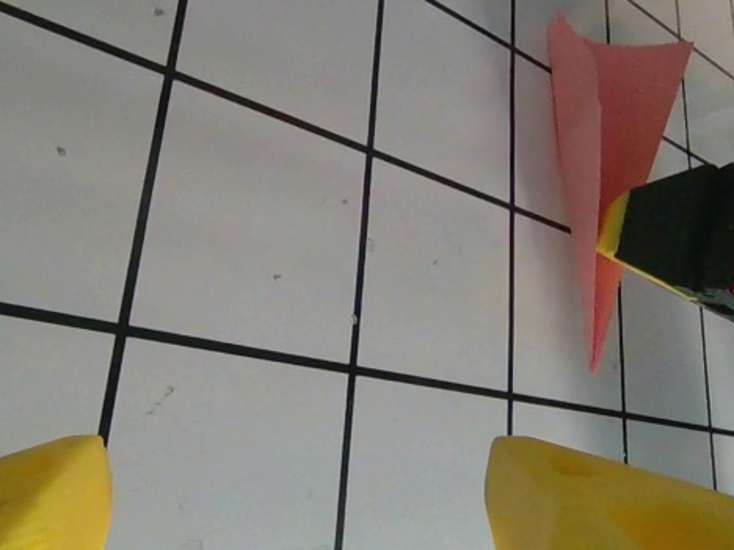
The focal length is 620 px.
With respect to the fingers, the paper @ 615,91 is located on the right.
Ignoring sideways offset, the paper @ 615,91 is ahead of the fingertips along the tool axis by 12.2 inches.
